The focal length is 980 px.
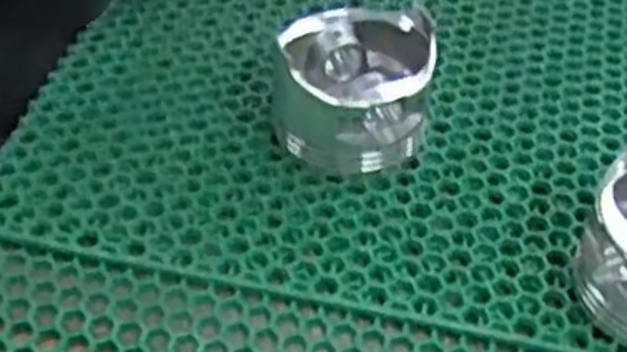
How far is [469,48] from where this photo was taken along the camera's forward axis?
0.523 metres

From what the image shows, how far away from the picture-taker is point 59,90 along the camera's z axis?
48.7 centimetres

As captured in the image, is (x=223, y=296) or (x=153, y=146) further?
(x=153, y=146)

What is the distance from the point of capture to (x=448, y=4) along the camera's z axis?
55.5 centimetres

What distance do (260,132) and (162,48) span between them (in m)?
0.085

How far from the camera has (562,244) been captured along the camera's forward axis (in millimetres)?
423

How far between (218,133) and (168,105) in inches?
1.29

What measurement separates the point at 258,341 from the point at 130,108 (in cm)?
15.2

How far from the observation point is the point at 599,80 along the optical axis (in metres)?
0.509

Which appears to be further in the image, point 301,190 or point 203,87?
point 203,87

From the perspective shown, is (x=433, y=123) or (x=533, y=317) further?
(x=433, y=123)

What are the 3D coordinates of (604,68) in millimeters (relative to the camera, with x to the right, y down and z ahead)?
(156, -57, 517)

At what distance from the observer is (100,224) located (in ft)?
1.394

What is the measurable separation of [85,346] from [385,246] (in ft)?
0.425

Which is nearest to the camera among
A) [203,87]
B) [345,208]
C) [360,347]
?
[360,347]

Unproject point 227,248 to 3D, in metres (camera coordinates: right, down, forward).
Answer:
(-0.037, 0.031, 0.417)

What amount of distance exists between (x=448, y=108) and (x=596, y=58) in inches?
3.85

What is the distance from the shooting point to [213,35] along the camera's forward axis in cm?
52.3

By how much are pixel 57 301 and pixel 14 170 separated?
3.11 inches

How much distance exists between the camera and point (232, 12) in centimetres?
53.9

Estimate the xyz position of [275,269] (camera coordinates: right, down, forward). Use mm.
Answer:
(-16, 39, 410)

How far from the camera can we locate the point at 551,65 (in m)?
0.518

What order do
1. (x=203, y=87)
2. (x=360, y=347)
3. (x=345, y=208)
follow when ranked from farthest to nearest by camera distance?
(x=203, y=87), (x=345, y=208), (x=360, y=347)
